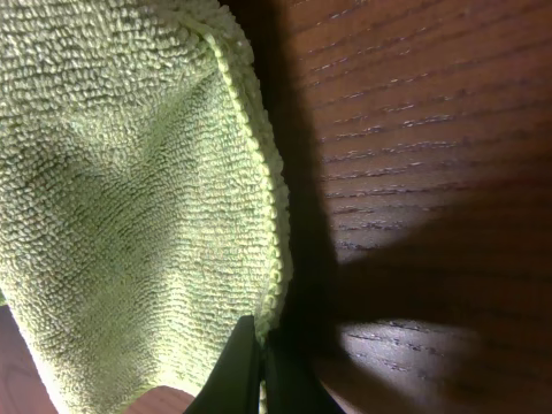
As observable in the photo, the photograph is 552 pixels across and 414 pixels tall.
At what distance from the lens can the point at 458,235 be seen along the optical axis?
0.214ft

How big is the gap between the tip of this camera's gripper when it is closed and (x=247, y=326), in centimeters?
1.3

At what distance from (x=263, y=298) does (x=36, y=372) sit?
24.6cm

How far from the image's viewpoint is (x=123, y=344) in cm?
12.1

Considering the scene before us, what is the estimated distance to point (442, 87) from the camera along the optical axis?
0.062m

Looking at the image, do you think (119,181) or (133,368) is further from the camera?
(133,368)

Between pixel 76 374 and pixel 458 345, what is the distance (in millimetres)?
111

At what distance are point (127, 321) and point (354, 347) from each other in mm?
74

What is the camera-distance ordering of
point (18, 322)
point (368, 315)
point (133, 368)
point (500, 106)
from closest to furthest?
point (500, 106)
point (368, 315)
point (18, 322)
point (133, 368)

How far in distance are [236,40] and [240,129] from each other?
18 millimetres

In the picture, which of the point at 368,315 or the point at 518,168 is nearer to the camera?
the point at 518,168

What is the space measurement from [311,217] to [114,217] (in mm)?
56

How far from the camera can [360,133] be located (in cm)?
7.2

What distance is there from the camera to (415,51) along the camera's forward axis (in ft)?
0.208

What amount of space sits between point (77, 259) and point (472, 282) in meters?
0.096

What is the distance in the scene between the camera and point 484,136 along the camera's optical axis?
6.0 cm

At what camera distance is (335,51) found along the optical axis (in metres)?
0.072

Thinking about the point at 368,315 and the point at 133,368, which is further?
the point at 133,368

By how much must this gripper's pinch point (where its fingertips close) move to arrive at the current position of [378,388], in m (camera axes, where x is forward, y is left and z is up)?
(-0.014, -0.027, -0.004)

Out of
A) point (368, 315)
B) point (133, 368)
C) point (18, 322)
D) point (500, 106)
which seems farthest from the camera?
point (133, 368)

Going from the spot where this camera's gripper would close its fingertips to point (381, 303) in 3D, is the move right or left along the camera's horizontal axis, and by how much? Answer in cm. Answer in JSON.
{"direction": "right", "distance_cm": 2.6}

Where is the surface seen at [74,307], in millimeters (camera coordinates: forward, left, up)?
(107, 60, -30)

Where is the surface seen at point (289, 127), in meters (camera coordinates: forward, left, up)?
(0.082, -0.003, 0.017)

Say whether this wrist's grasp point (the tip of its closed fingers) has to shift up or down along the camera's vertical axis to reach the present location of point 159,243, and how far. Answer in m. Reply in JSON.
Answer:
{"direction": "up", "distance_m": 0.024}

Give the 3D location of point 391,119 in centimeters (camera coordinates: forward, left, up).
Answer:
(6.8, -2.1, 1.6)

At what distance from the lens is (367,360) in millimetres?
81

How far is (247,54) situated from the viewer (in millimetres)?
78
